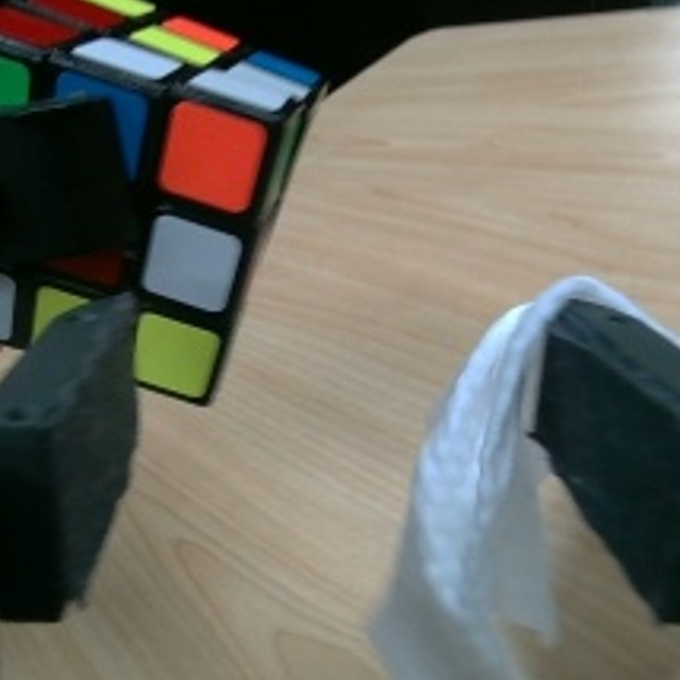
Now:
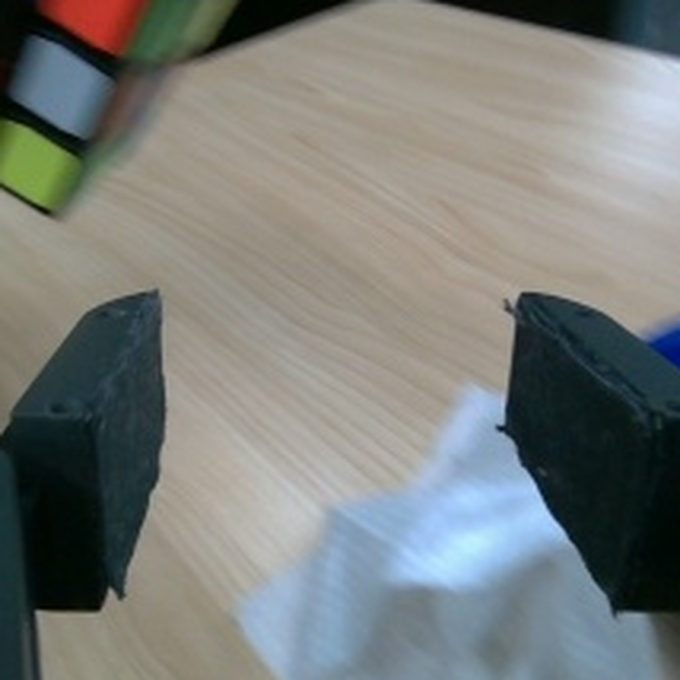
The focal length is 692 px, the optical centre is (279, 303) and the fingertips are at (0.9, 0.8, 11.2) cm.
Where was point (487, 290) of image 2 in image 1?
[647, 296]
